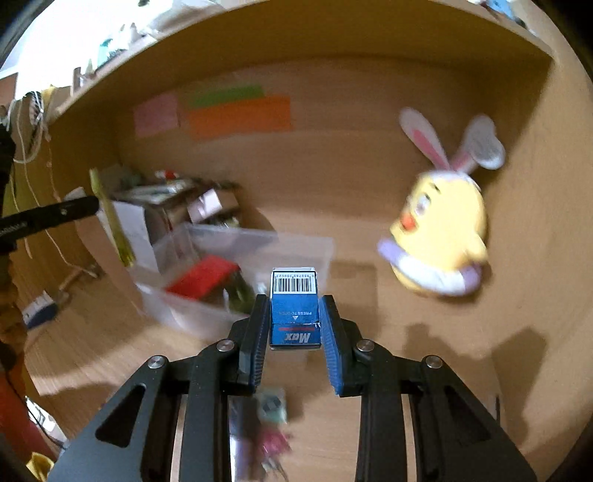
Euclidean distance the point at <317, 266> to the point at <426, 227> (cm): 16.5
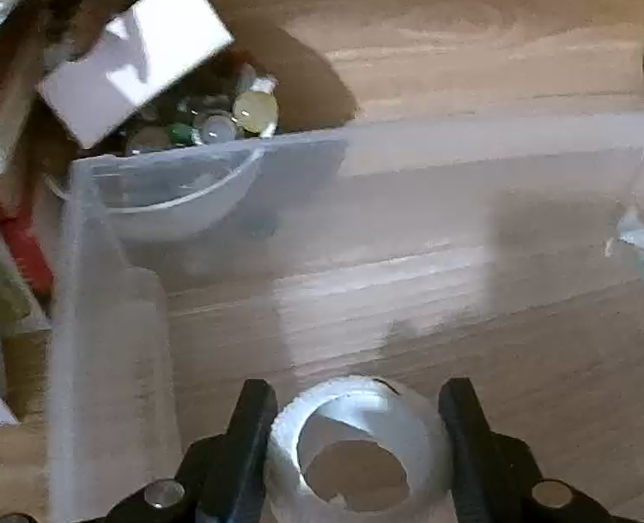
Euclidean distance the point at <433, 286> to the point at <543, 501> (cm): 16.5
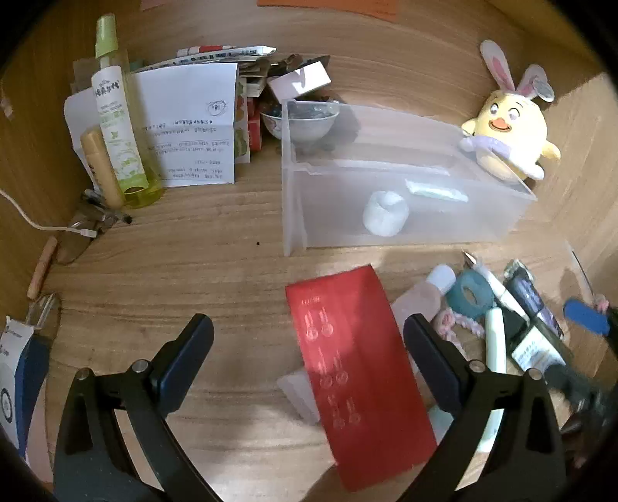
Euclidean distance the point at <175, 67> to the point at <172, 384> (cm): 23.6
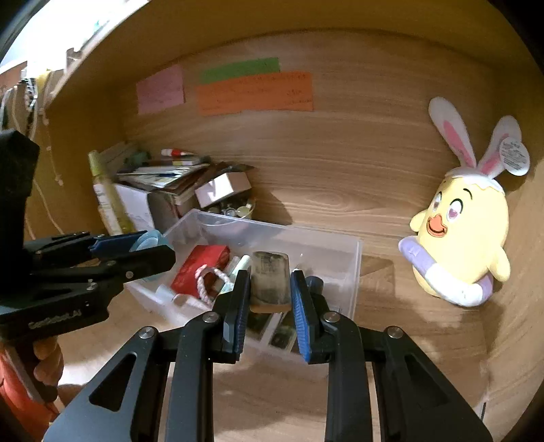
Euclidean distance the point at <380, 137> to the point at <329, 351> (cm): 30.4
